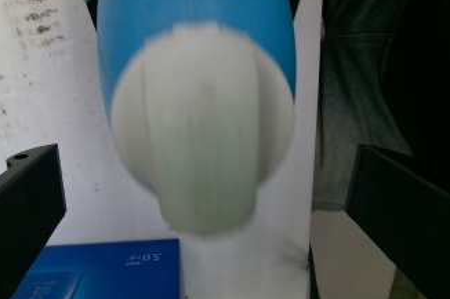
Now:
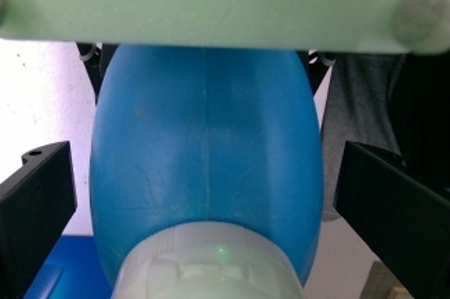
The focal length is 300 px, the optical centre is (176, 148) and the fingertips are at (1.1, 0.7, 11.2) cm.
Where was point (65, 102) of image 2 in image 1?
[71, 115]
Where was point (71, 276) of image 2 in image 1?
[89, 280]
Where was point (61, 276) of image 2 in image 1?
[80, 281]
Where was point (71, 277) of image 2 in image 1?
[90, 282]
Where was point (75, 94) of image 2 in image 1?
[79, 106]
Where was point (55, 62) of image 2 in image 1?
[60, 78]
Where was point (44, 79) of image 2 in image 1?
[50, 95]
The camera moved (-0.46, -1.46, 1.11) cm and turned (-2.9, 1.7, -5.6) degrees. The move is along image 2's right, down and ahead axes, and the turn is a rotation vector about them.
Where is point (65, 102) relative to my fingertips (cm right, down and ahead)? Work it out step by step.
In image 1: (71, 115)
Lens distortion: small
Corrected for the turn = (71, 115) rotated by (2.9, -1.7, 5.6) degrees = (65, 88)
Shift in y = 88 − 102 = -14 px
Pixels from centre = 88 − 148 = -60 px
Depth = (focal length × move down − pixels from centre × move ahead) ÷ shift = (300 × (-1.46) − (-60) × 1.11) ÷ (-14) = (-438 − (-66.6)) ÷ (-14) = -371.4 ÷ (-14) = 26.5 cm
Right of the camera = (x − centre x) × depth ÷ focal length = (65 − 176) × 26.5 ÷ 300 = -9.8 cm
Down from the camera = (y − centre y) × depth ÷ focal length = (102 − 148) × 26.5 ÷ 300 = -4.1 cm
From the fingertips = (right, down, depth) − fingertips = (-9.8, -4.1, 26.5) − (1.1, 0.7, 11.2) = (-10.9, -4.8, 15.3) cm
Between the fingers? no
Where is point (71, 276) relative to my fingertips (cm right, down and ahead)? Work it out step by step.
In image 1: (89, 280)
Lens distortion: small
Corrected for the turn = (89, 280) rotated by (2.9, -1.7, 5.6) degrees = (69, 254)
Shift in y = 254 − 276 = -22 px
Pixels from centre = 254 − 148 = 106 px
Depth = (focal length × move down − pixels from centre × move ahead) ÷ shift = (300 × (-1.46) − 106 × 1.11) ÷ (-22) = (-438 − 117.66) ÷ (-22) = -555.66 ÷ (-22) = 25.3 cm
Right of the camera ≈ -9.0 cm
Down from the camera ≈ 10.9 cm
From the fingertips = (right, down, depth) − fingertips = (-9.0, 10.9, 25.3) − (1.1, 0.7, 11.2) = (-10.1, 10.2, 14.1) cm
Between the fingers? no
